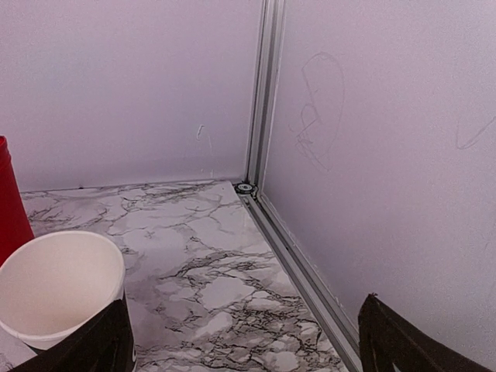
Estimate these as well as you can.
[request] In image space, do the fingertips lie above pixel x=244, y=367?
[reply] Yes.
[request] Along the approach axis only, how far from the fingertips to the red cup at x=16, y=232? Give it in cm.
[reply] 10 centimeters.
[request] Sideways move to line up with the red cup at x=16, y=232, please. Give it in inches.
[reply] 9 inches to the left.
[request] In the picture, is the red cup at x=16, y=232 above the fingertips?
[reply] Yes.
